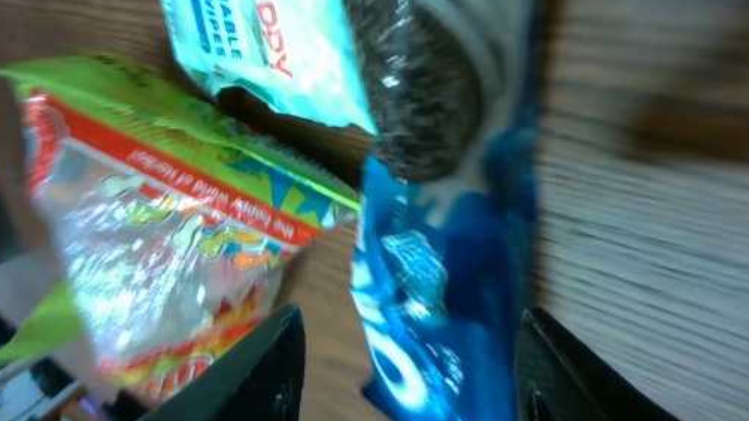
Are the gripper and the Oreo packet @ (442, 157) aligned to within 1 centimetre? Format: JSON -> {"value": false}
